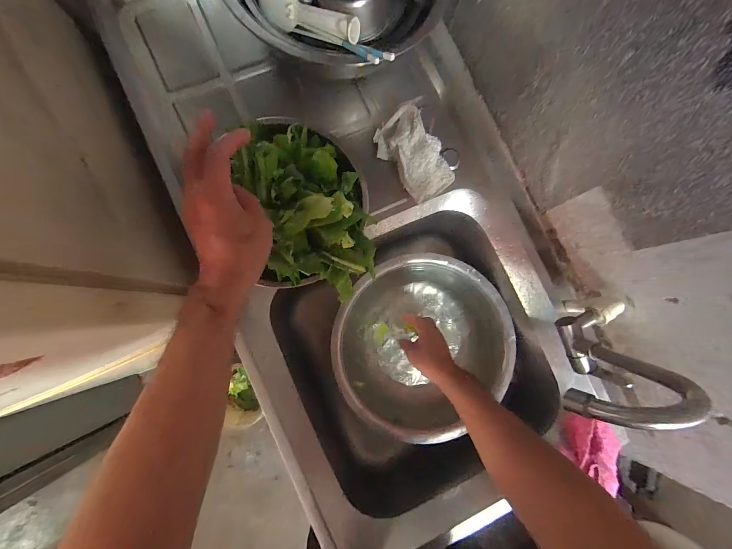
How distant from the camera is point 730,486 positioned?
1.350 ft

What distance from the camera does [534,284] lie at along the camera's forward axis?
523 mm

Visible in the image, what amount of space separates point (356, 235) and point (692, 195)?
1.176 ft

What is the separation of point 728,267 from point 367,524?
556 millimetres

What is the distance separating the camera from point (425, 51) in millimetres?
537

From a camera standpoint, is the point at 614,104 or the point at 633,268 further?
the point at 633,268

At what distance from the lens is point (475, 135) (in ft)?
1.789

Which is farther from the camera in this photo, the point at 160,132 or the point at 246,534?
the point at 246,534

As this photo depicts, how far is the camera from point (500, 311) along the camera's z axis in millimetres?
587

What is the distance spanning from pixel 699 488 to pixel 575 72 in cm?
61.5

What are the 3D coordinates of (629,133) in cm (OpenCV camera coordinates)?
(29.2, -15.7, 34.3)

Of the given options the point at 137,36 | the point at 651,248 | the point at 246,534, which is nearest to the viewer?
the point at 651,248

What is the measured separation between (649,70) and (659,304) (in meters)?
0.274

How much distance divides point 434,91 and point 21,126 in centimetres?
53.3

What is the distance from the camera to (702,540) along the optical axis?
1144 mm

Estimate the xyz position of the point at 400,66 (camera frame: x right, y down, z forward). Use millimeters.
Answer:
(59, -358, 532)

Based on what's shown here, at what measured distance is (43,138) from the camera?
1.007 feet

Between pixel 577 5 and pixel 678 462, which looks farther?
pixel 678 462

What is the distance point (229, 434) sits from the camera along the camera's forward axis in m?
1.171

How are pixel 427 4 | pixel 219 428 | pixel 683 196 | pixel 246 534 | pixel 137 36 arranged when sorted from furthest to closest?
pixel 246 534 → pixel 137 36 → pixel 427 4 → pixel 683 196 → pixel 219 428

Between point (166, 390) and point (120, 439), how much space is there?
4.5 centimetres

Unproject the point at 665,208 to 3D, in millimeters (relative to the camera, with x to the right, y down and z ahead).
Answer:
(329, -72, 339)

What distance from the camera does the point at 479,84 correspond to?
0.534 metres
